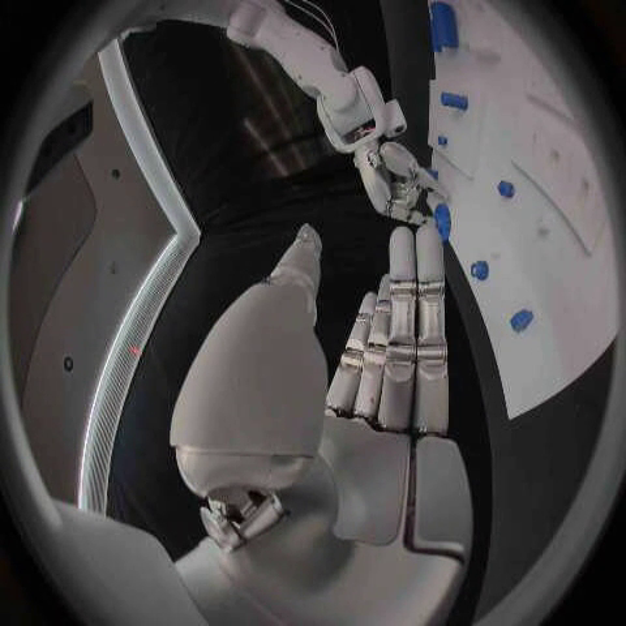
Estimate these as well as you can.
Find which of the point at (x=221, y=240) and the point at (x=425, y=140) lies farther from the camera. the point at (x=221, y=240)
What's the depth to the point at (x=241, y=226), in inches? Roughly is fine. I'd say 51 in.
camera to the point at (x=318, y=208) distance pls
Measure in inches. Roughly is fine. 47 in.
Depth estimate for the point at (x=172, y=208), please. Measure in inches. Roughly is fine. Close to 39 in.
